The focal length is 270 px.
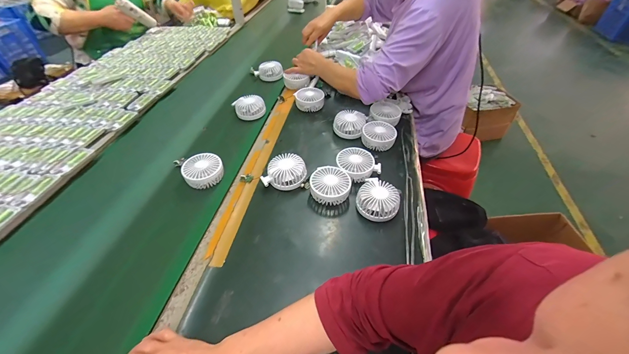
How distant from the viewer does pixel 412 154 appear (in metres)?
0.702

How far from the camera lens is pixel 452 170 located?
1.000 meters

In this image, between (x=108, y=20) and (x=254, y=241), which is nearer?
(x=254, y=241)

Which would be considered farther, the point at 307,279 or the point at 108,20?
the point at 108,20

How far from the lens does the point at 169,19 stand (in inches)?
61.00

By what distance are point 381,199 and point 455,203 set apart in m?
0.397

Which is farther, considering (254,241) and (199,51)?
(199,51)

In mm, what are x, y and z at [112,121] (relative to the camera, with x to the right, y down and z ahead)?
(-599, -165, 795)

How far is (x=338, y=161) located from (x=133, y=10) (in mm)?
1301

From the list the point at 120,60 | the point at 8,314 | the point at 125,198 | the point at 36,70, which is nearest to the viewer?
the point at 8,314

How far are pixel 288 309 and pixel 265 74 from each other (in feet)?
2.716

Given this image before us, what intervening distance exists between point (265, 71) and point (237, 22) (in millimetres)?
720

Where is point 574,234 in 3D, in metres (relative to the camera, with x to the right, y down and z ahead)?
(0.968, 0.213, 0.999)

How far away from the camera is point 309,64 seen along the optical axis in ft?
2.871

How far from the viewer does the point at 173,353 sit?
0.358 meters

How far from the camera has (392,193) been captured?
559 millimetres

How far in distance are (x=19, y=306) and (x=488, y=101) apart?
2169 mm

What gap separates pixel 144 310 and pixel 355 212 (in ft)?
1.469

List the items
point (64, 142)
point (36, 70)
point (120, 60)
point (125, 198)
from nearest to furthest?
point (125, 198) → point (64, 142) → point (120, 60) → point (36, 70)

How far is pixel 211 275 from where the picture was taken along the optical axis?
0.472 metres

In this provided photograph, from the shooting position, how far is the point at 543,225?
3.310ft

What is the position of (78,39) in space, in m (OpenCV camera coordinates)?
(-1.130, -0.661, 1.287)

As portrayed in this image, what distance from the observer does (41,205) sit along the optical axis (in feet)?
1.944
